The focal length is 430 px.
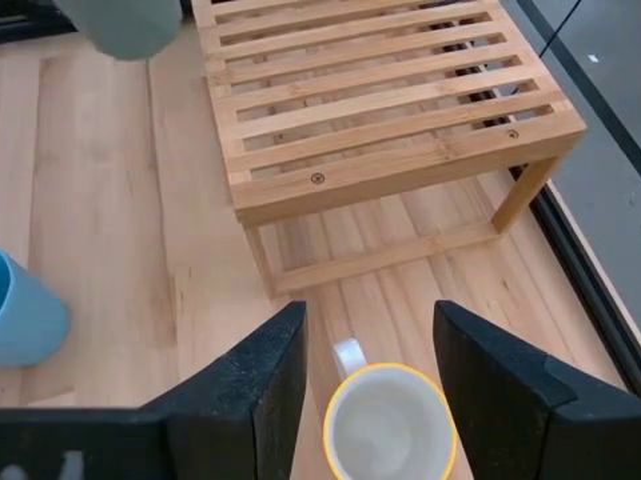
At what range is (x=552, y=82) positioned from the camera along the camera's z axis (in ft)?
1.064

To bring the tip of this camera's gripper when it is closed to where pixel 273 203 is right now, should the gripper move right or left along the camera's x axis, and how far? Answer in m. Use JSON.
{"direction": "left", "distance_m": 0.045}

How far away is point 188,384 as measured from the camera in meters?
0.066

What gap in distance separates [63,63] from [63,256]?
29.1 cm

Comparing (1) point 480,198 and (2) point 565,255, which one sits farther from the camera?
(1) point 480,198

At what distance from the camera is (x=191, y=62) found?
57.7cm

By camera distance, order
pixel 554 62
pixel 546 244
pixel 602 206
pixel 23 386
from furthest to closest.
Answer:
pixel 554 62, pixel 602 206, pixel 546 244, pixel 23 386

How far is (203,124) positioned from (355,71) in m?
0.259

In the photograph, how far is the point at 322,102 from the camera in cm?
33.3

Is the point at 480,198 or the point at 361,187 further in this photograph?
the point at 480,198

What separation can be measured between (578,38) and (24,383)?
6.994 ft

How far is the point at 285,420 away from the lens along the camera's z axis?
0.261 feet

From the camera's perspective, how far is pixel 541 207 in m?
0.452

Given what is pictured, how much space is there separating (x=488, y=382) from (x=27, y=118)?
62.6cm

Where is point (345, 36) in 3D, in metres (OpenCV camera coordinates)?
(0.020, -0.163, 0.347)

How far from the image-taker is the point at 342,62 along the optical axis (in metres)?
0.334

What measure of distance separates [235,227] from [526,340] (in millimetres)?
308

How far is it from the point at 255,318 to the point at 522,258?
10.81 inches

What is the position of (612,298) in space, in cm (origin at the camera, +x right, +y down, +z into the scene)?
(27.5, 5.5, 39.8)

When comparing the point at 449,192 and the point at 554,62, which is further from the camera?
the point at 554,62

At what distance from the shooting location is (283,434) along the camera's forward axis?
0.259 feet

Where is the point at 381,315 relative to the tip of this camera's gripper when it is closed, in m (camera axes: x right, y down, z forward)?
(0.044, 0.053, 0.305)

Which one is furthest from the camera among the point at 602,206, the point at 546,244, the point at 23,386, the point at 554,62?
the point at 554,62

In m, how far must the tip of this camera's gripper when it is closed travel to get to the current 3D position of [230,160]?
0.213

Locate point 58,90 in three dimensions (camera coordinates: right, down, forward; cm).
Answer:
(-33.2, -19.0, 55.8)

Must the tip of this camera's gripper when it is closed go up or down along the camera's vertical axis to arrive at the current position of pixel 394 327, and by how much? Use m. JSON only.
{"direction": "down", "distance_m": 0.063}

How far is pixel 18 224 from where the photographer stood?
0.468 m
